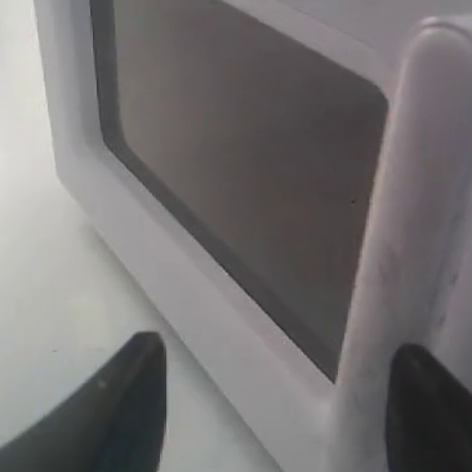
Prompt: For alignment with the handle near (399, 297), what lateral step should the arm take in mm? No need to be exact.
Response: right by 24

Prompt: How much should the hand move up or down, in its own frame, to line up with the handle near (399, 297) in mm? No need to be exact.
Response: up by 13

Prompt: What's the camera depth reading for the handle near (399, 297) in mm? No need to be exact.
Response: 126

